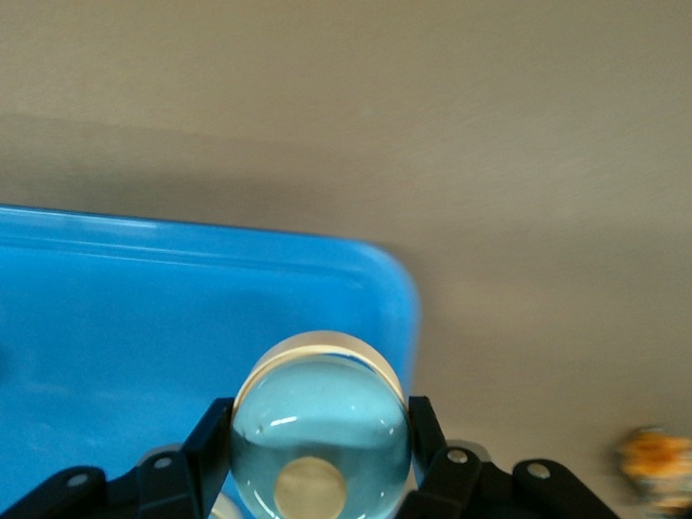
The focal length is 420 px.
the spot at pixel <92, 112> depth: 205 mm
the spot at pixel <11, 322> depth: 220 mm
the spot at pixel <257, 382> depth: 134 mm
